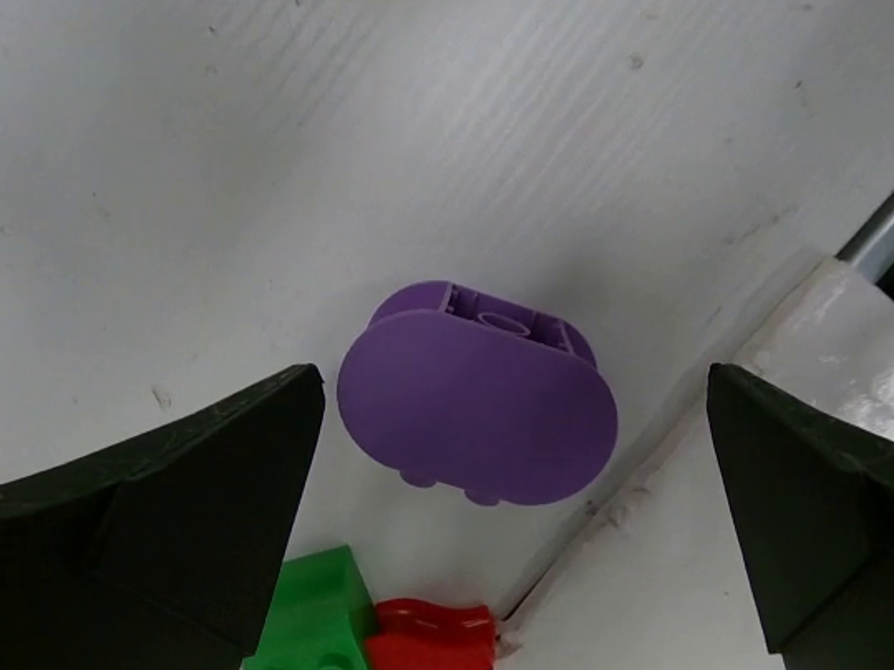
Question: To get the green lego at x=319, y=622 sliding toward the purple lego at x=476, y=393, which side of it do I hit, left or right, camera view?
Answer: Left.

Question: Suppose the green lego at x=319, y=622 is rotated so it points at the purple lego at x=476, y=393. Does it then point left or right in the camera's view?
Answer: Right.

